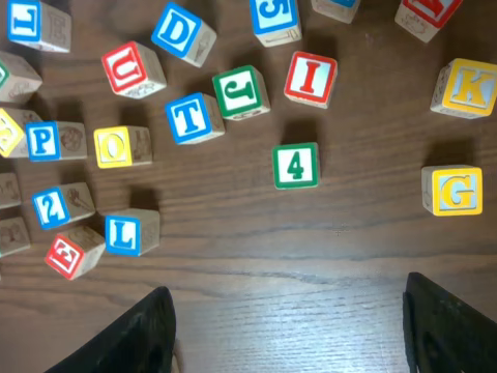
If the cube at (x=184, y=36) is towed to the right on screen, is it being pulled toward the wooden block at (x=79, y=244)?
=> no
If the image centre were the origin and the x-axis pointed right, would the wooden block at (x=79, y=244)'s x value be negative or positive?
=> negative
